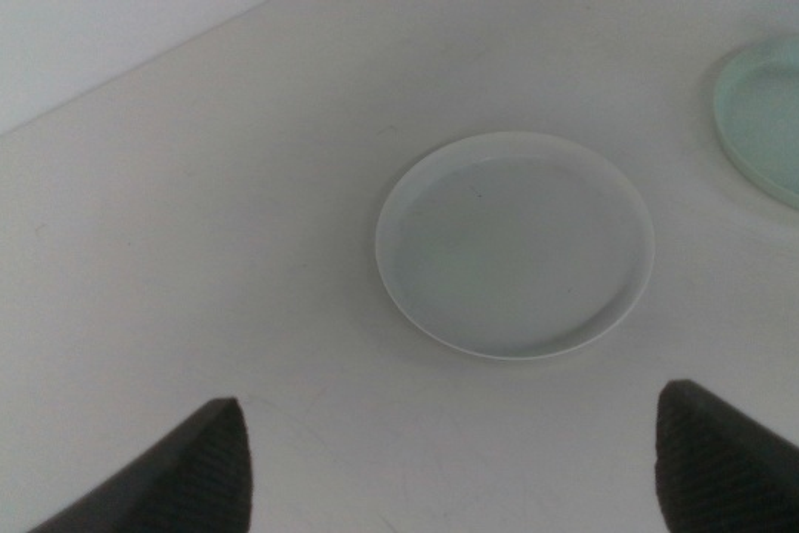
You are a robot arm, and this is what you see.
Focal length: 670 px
**Question:** How wide must the gripper open to fit around the white bowl? No need to be exact. Use a full sentence.
**Answer:** For the white bowl, the width is 0.19 m.

